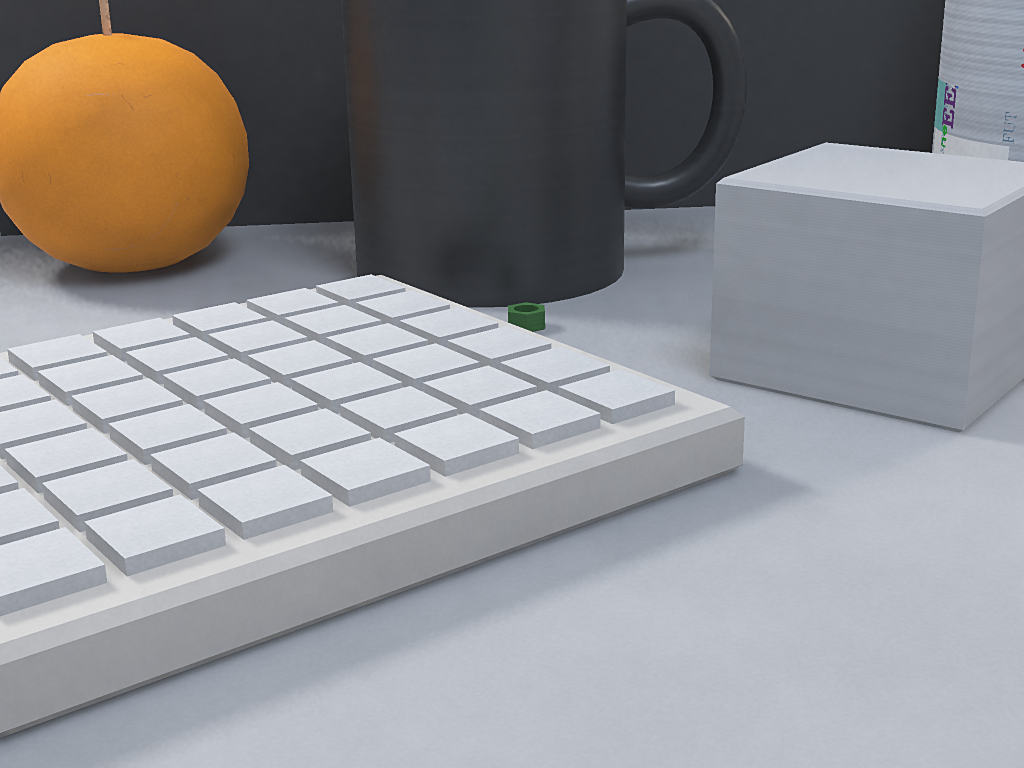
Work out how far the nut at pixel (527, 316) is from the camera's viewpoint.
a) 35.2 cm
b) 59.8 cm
a
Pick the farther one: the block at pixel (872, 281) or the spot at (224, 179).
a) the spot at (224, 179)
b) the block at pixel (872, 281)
a
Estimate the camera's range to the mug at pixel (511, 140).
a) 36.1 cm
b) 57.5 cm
a
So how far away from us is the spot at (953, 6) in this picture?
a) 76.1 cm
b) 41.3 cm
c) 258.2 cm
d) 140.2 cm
b
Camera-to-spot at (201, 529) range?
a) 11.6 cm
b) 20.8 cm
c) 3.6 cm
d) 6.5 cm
b
